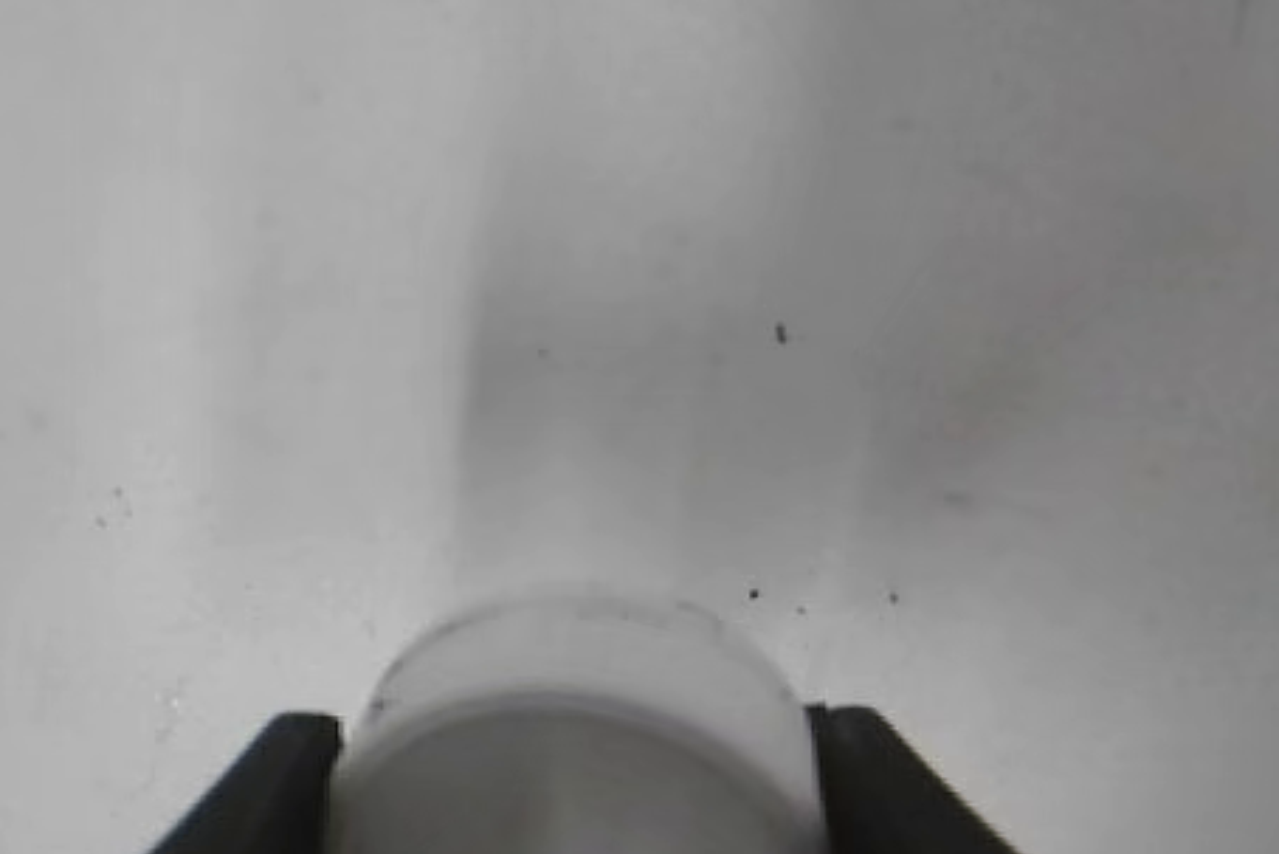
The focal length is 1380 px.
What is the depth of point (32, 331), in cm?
15.7
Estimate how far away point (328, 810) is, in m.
0.10
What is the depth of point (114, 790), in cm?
17.0
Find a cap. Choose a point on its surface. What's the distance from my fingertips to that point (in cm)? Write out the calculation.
Where the fingertips would meet: at (576, 813), depth ≈ 12.1 cm
Cap: at (578, 838), depth ≈ 10.2 cm
Forward = object depth - fingertip depth = 10.2 - 12.1 = -1.9 cm
Right of the fingertips ≈ 0.0 cm
Down from the fingertips ≈ -0.2 cm
Distance = √(forward² + right² + down²) = √((-1.9)² + 0.0² + (-0.2)²) = 1.9 cm
